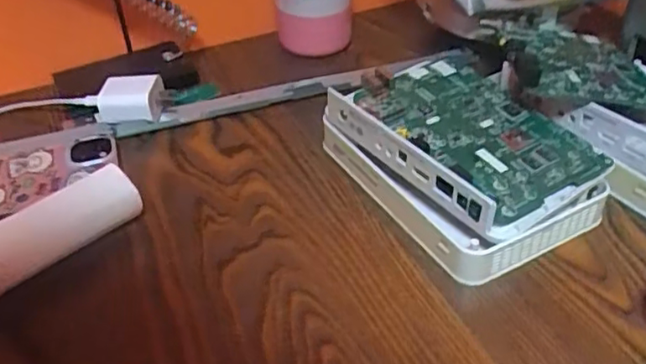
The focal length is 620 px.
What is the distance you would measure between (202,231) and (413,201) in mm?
134

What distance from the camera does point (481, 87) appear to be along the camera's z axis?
420 mm

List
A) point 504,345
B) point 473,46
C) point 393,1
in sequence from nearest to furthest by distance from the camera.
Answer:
point 504,345 < point 473,46 < point 393,1

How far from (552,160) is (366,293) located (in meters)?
0.140

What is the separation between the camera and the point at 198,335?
34.2 centimetres

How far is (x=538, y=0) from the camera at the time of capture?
17.86 inches

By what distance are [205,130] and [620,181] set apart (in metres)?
0.284

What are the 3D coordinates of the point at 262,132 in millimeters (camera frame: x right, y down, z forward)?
(-46, -38, 464)

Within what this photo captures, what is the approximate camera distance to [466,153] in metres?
0.380

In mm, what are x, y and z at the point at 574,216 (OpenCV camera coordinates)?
(148, 20, 362)

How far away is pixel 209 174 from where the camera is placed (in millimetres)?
434

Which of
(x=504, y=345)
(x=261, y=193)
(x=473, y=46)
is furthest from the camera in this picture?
(x=473, y=46)

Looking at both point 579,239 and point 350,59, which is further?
point 350,59

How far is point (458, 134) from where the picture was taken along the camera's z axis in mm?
392

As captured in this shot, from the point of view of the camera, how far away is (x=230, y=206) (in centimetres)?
40.3

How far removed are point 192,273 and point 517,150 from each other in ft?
0.699

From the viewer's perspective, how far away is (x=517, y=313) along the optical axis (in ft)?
1.095

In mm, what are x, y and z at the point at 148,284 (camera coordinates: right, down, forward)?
(-103, 61, 365)

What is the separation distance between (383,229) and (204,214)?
117 millimetres

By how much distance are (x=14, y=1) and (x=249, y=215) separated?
0.247 metres

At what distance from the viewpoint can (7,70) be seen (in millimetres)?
528

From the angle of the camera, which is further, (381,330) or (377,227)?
(377,227)

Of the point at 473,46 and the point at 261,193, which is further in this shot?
the point at 473,46
